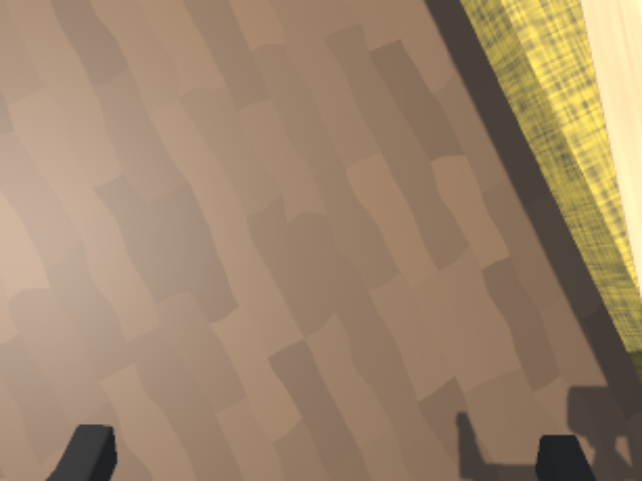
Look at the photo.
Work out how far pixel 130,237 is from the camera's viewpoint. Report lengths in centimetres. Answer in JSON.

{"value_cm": 91.1}

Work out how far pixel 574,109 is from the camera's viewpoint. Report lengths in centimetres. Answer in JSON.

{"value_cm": 24.5}

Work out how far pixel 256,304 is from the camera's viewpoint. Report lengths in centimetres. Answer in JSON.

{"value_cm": 92.9}

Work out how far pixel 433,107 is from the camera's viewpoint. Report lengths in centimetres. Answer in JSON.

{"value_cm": 98.1}

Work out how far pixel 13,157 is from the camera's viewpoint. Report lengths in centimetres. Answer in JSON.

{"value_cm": 89.8}

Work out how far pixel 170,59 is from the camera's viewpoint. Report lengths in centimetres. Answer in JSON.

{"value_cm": 93.4}

